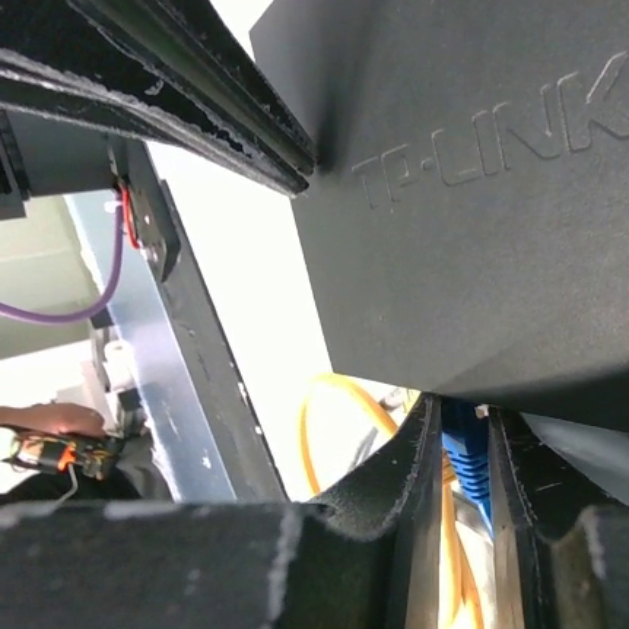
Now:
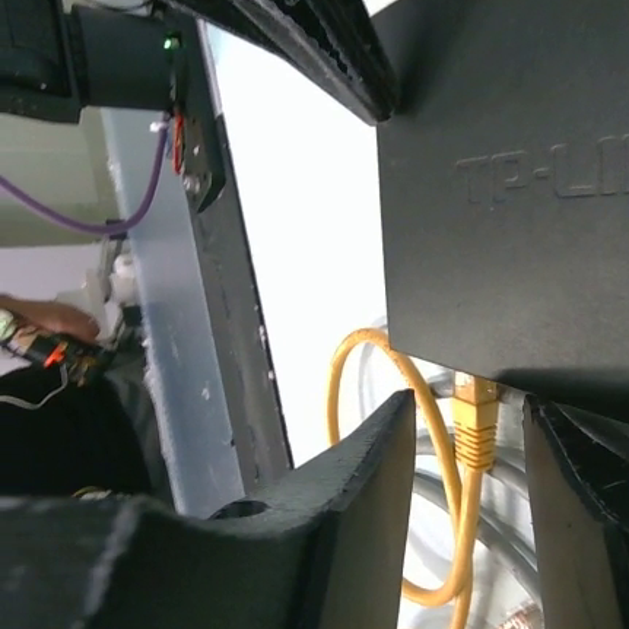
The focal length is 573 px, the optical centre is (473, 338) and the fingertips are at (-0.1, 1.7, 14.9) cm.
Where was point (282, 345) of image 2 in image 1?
[260, 397]
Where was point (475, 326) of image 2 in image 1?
[399, 335]
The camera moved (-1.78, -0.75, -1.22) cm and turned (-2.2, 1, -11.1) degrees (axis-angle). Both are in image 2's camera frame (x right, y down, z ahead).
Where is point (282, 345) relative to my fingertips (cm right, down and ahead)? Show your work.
Match in image 1: (260, 397)
Lens distortion: small
Without the rotation = (260, 397) rotated by (2.2, -1, 11.1) degrees = (244, 332)
Parallax in x = 244 - 282 = -38 px
Pixels from centre = 244 - 473 = -229 px
Depth = (focal length · move right - pixels from centre · move ahead) / parallax = (573 · (-1.78) - (-229) · (-1.22)) / (-38) = (-1019.94 - 279.38) / (-38) = -1299.32 / (-38) = 34.2 cm
Right of the camera = (x - centre x) · depth / focal length = (282 - 473) · 34.2 / 573 = -11.4 cm
Down from the camera = (y - centre y) · depth / focal length = (345 - 338) · 34.2 / 573 = 0.4 cm
From the fingertips = (right, down, depth) - fingertips = (-11.4, 0.4, 34.2) - (-0.1, 1.7, 14.9) = (-11.3, -1.3, 19.3) cm
Is that point where the fingertips would close? no
